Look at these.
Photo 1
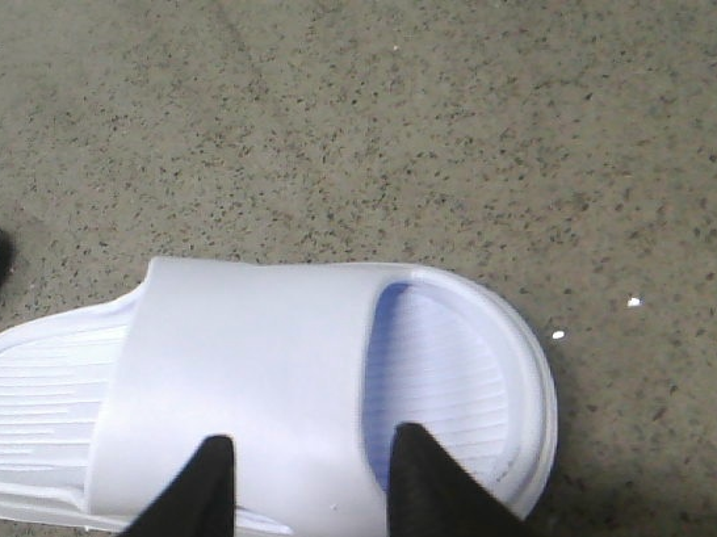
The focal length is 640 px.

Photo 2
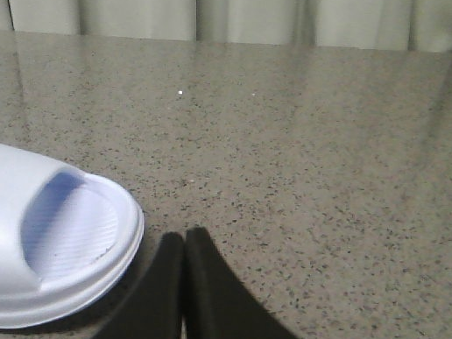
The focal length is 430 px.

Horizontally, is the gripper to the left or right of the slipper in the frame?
right
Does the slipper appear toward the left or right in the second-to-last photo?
left
